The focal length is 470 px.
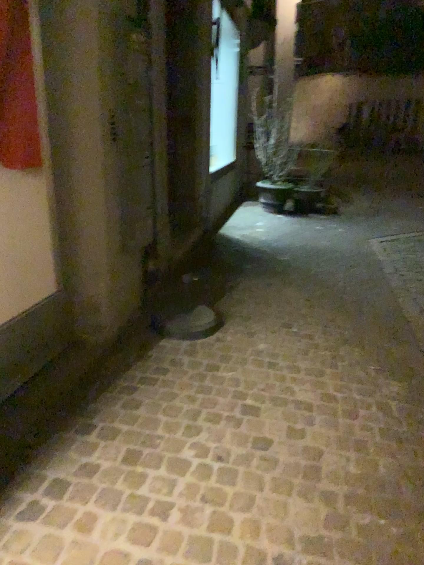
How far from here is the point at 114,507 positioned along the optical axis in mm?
1629

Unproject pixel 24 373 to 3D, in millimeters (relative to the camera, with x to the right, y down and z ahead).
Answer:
(-912, 473, 2279)

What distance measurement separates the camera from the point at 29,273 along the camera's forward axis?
2.76m

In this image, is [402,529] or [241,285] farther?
[241,285]

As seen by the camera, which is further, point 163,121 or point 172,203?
point 172,203

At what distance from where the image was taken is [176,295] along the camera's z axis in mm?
3457

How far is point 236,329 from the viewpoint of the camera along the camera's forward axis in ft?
9.98

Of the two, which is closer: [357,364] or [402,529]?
[402,529]

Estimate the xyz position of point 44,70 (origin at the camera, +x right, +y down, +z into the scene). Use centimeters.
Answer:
(-83, -103, 233)

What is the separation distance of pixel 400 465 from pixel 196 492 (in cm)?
83

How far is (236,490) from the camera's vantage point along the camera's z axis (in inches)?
68.3

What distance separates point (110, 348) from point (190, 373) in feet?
1.70

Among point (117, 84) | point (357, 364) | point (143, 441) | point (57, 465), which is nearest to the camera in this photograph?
point (57, 465)

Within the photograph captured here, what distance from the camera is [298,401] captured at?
2303mm

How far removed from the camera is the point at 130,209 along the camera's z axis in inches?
110

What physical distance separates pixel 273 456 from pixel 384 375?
3.22ft

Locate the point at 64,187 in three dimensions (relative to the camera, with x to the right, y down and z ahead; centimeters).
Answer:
(-78, -47, 249)

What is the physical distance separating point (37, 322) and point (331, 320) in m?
1.95

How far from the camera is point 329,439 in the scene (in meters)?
2.05

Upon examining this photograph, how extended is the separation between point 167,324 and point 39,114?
140 centimetres

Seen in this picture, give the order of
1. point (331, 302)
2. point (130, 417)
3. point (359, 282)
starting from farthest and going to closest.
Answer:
point (359, 282), point (331, 302), point (130, 417)

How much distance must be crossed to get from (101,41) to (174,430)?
6.10ft

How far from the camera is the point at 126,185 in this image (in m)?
2.72
